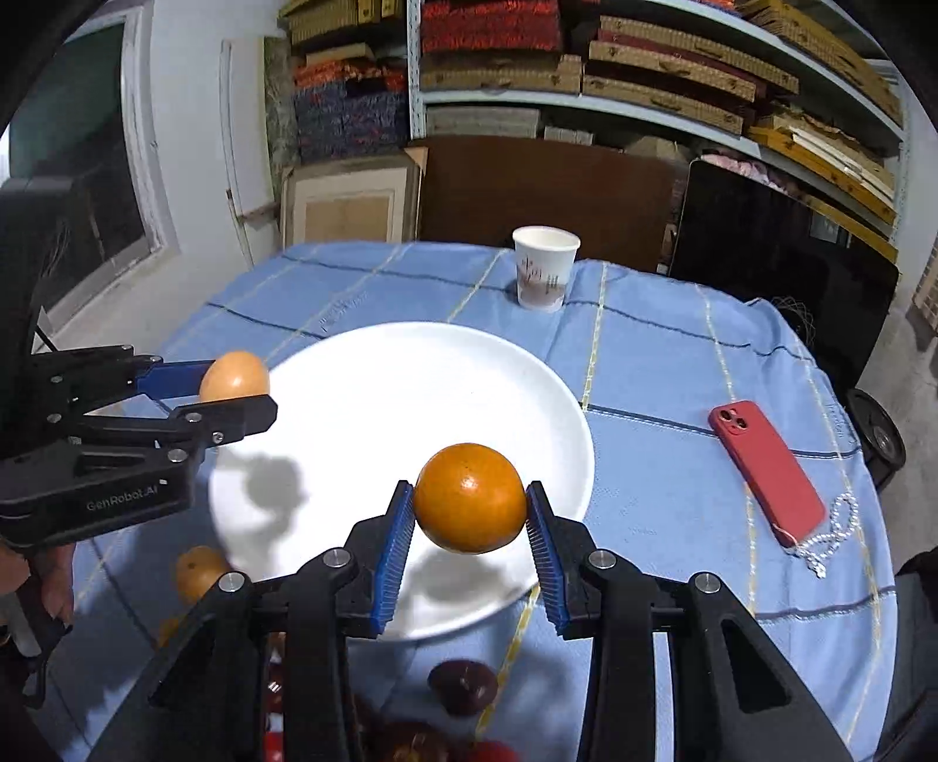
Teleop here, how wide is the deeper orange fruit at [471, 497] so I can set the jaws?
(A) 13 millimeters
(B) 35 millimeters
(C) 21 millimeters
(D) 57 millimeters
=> B
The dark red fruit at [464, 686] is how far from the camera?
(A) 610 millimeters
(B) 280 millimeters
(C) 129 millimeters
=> C
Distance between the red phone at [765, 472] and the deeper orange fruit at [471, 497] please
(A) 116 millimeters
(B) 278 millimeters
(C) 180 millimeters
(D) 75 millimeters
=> B
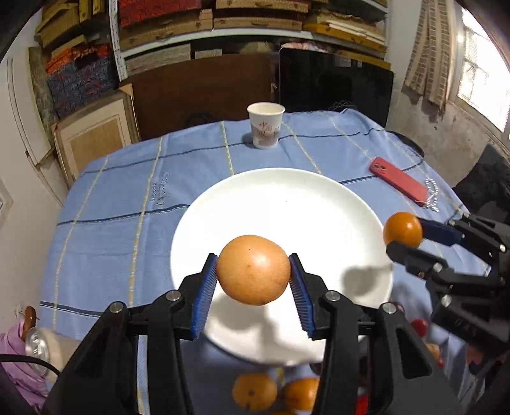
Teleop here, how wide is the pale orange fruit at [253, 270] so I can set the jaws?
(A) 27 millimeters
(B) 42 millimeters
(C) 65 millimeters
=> B
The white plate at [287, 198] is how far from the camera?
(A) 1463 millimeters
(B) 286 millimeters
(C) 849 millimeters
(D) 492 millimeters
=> B
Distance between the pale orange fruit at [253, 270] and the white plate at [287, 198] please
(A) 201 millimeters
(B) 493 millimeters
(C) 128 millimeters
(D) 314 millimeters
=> A
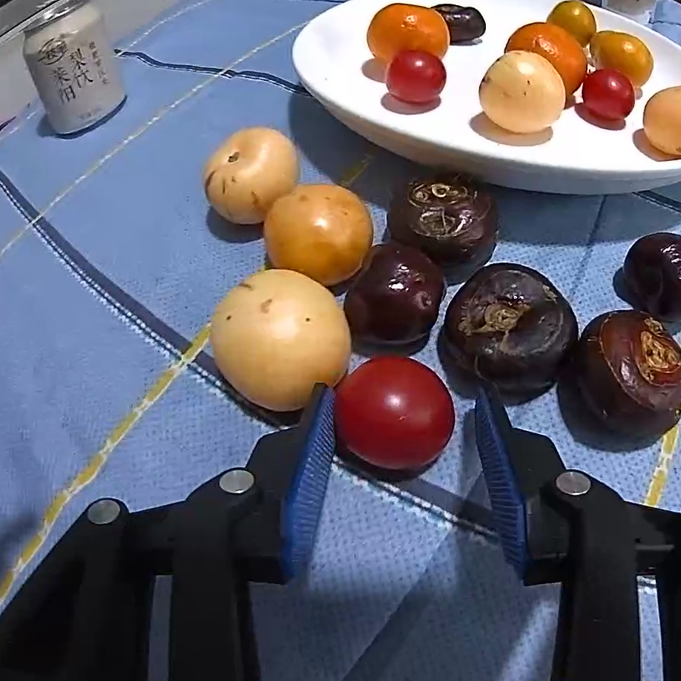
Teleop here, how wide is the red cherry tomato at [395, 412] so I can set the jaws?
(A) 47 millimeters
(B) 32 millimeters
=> B
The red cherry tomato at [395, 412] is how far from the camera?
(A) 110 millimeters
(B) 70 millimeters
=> A
